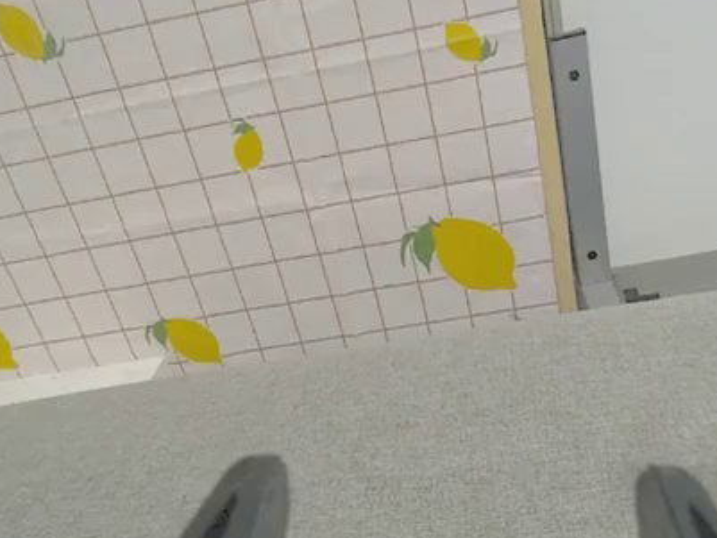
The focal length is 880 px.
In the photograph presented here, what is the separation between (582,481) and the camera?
0.994ft

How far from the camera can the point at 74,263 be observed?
1.02 m

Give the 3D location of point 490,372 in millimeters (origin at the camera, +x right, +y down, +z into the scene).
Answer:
(61, 48, 401)

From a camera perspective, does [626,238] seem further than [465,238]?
Yes

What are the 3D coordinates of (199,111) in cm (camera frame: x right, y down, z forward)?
(-15.6, -15.3, 93.1)

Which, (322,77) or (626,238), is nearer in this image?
(322,77)

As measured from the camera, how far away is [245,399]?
432mm

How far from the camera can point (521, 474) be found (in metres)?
0.32

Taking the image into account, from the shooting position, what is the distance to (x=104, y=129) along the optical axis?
951 millimetres

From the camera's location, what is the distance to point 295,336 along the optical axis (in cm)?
101.2

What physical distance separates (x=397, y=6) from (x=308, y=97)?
123 mm

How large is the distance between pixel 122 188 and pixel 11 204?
4.96 inches

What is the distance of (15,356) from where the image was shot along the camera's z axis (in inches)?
42.59

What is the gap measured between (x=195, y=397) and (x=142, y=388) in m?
0.05

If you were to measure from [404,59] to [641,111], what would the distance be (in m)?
0.34

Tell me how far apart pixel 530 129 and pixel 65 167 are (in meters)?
0.48

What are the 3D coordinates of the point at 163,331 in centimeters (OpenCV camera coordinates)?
(-22.2, 7.5, 104.4)

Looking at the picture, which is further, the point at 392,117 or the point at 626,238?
the point at 626,238

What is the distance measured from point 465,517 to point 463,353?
0.14m

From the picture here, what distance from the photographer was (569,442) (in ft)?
1.08

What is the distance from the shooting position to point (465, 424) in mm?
358
